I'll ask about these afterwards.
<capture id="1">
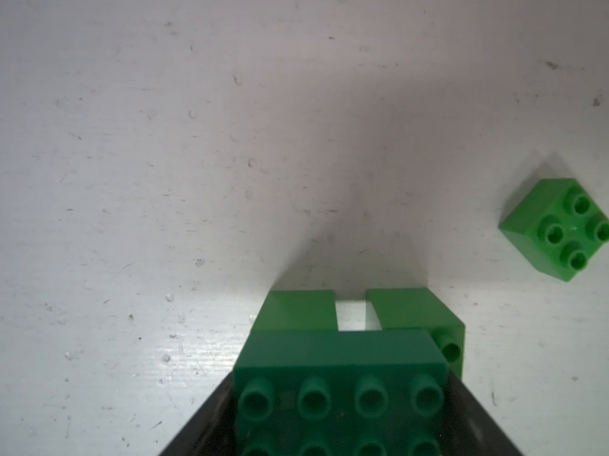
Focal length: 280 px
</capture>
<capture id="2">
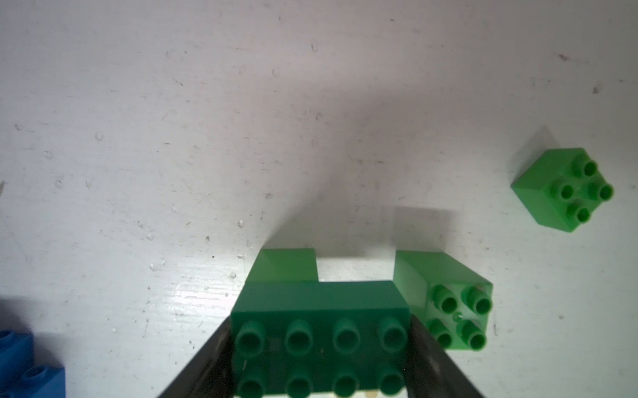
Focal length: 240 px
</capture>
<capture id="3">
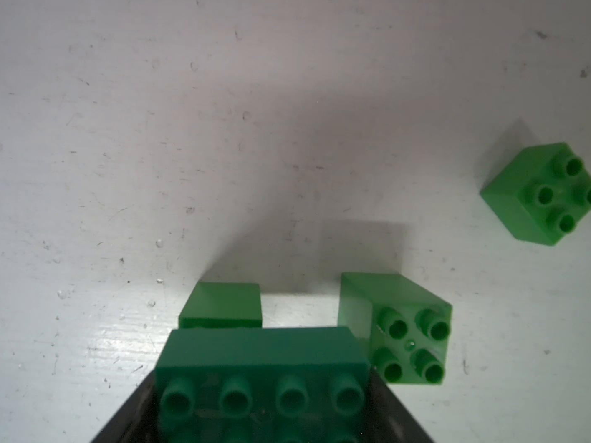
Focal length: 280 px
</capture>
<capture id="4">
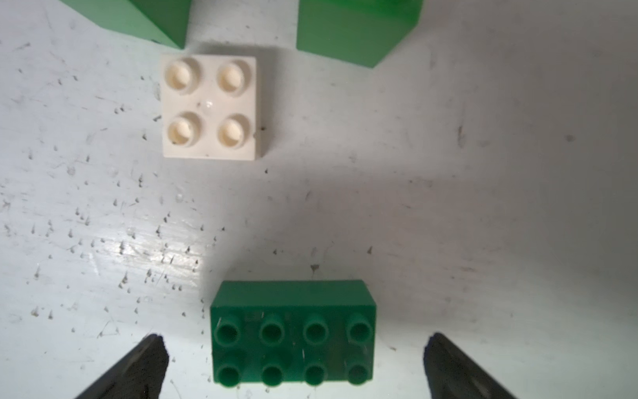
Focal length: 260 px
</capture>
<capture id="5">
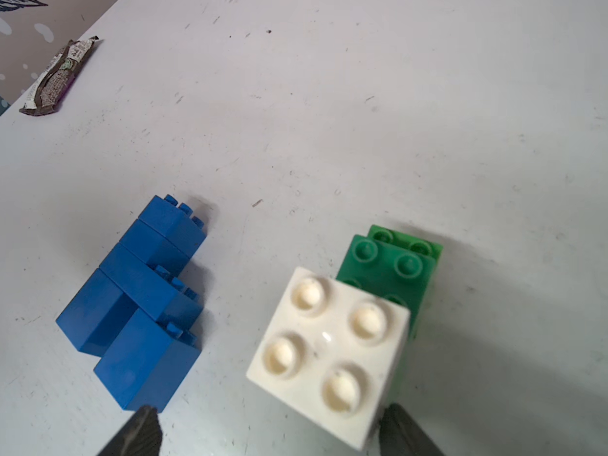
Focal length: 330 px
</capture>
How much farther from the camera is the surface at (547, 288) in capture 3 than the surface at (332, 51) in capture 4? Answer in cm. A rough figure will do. 7 cm
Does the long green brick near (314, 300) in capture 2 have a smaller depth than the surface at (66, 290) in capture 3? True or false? true
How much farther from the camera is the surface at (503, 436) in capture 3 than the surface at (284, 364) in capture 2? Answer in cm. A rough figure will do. 9 cm
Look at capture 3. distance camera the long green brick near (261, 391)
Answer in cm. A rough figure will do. about 8 cm
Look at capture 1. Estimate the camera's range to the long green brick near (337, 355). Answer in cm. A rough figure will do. about 8 cm
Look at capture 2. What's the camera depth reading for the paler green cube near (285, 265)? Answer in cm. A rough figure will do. about 12 cm
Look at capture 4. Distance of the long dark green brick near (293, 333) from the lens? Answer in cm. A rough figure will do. about 10 cm
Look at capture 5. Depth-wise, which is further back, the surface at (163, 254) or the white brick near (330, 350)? the surface at (163, 254)
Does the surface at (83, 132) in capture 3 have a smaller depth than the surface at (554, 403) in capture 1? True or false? true
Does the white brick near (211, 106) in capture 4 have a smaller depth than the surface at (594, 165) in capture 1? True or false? true
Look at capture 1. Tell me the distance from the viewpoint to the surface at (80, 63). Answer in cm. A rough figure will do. about 13 cm
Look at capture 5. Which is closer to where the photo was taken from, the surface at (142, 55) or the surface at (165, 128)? the surface at (165, 128)
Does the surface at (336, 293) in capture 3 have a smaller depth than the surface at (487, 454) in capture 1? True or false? false
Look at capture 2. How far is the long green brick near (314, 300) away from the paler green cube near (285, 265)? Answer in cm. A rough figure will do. about 3 cm
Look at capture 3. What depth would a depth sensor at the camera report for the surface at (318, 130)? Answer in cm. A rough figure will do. about 14 cm
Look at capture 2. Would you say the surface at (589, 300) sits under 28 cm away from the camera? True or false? true
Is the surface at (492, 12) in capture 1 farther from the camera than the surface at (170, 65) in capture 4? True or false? true
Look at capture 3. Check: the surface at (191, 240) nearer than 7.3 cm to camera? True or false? false
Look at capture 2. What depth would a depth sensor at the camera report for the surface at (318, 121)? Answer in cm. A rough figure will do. about 13 cm
